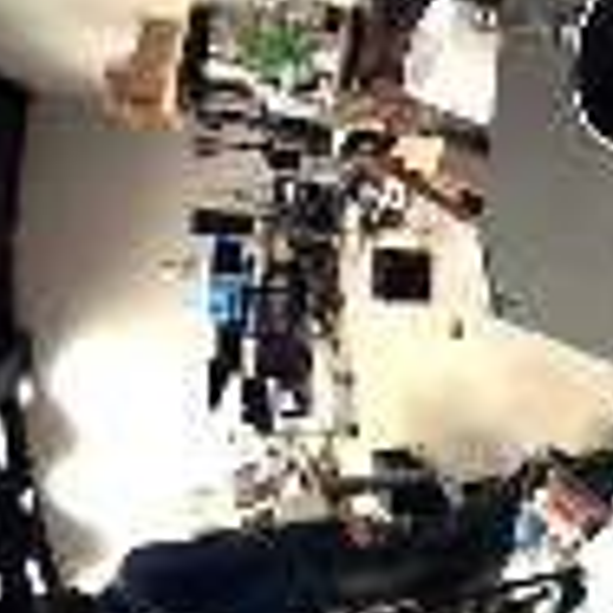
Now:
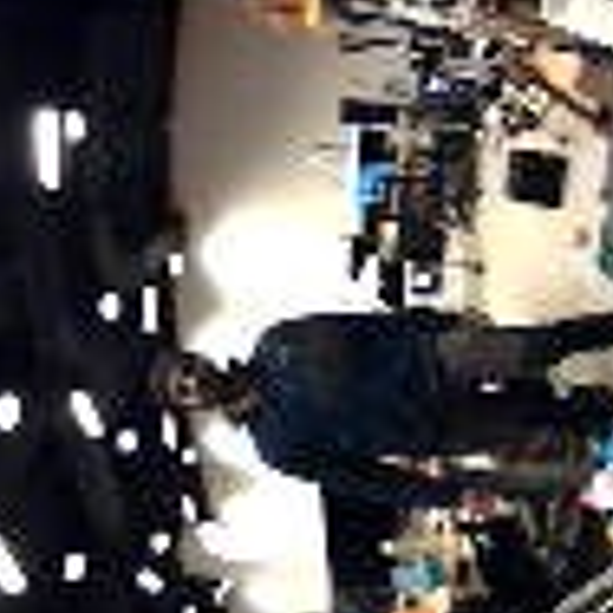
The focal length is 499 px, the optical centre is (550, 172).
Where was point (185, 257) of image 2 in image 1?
[34, 382]
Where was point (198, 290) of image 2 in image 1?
[49, 421]
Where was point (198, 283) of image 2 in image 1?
[49, 414]
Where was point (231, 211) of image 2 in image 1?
[79, 332]
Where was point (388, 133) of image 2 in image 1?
[243, 244]
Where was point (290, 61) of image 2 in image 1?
[139, 169]
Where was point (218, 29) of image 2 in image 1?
[65, 133]
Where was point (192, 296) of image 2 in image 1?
[43, 429]
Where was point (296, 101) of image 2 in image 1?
[145, 213]
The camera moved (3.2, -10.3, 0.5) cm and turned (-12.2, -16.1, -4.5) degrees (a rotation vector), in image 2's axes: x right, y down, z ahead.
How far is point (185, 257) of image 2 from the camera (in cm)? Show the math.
Same point in image 1: (34, 382)
Lens distortion: too large to triangulate
Depth by eye ≈ 552.1 cm
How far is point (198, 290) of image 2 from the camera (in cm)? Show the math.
Same point in image 1: (49, 421)
Lens distortion: too large to triangulate
Depth by eye ≈ 560.5 cm
